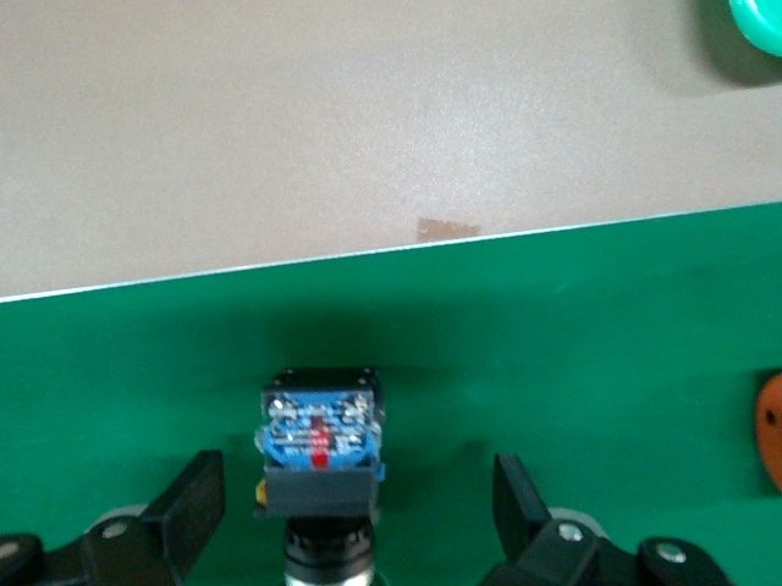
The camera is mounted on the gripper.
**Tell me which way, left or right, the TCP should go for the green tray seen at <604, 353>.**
right

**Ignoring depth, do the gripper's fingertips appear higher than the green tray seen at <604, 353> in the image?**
no

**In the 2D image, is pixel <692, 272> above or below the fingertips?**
above

